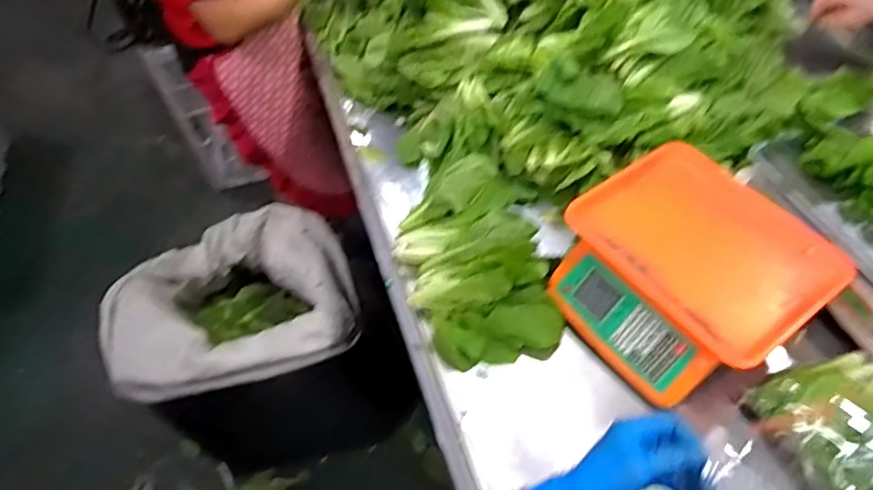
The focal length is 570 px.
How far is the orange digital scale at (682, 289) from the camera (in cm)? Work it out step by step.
Edge pixels: (594, 186), (766, 358)
True size ≈ 33.4 cm
Apparent size = √((766 − 594)² + (358 − 186)²) = 243 px
Depth = focal length × true size ÷ apparent size = 570 × 33.4 ÷ 243 = 78.3 cm
